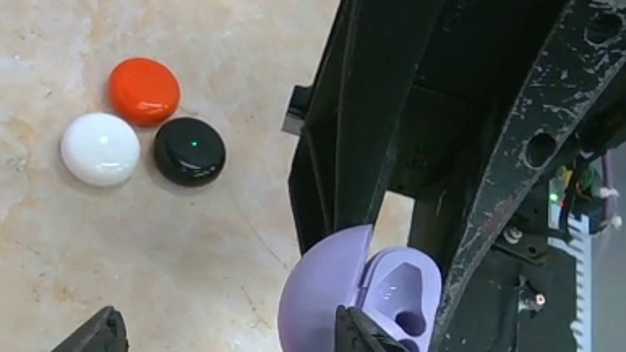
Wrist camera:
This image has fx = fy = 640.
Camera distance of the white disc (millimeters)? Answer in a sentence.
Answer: The white disc sits 390 mm from the camera.
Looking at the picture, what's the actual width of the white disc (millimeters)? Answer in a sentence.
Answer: The white disc is approximately 47 mm in width.
